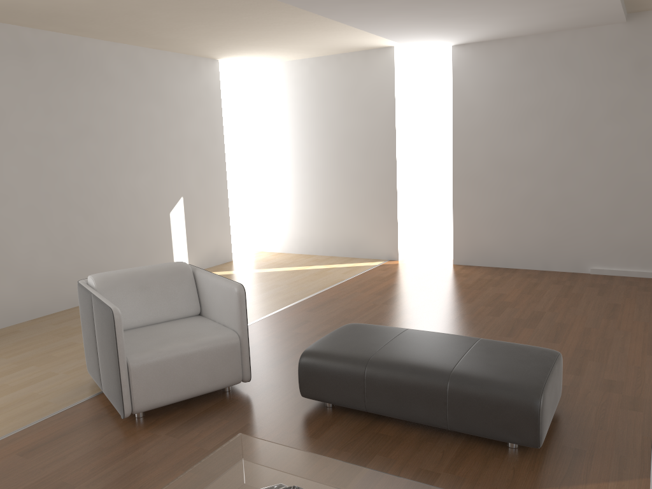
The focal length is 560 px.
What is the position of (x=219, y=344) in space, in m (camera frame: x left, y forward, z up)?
(0.61, 3.24, -0.58)

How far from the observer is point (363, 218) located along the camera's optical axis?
727cm

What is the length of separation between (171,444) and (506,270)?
14.8 ft

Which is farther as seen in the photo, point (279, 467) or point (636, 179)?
point (636, 179)

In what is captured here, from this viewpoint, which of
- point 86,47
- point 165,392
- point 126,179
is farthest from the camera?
point 126,179

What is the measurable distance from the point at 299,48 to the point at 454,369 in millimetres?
4872

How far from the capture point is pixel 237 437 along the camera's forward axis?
225cm

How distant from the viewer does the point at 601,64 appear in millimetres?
5640

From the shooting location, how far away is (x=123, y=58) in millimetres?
5892

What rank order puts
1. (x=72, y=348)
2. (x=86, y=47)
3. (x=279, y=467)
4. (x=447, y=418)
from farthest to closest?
(x=86, y=47), (x=72, y=348), (x=447, y=418), (x=279, y=467)

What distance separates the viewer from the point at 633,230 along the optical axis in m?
5.74

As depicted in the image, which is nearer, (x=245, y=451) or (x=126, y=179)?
(x=245, y=451)

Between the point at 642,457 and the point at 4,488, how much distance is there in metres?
2.84

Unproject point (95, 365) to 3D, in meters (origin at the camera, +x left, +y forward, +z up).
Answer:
(1.38, 3.39, -0.73)

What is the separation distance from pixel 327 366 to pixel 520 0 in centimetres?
331

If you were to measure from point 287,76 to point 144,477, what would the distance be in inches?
234

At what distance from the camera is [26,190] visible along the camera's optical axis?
5.05 meters

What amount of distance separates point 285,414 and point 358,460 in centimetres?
61

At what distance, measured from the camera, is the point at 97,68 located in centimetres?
563

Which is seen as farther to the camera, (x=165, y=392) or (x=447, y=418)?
(x=165, y=392)

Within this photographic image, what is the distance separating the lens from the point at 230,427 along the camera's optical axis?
2.97m

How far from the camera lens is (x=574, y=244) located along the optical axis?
6042mm

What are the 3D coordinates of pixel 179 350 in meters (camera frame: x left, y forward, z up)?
(0.81, 3.12, -0.58)
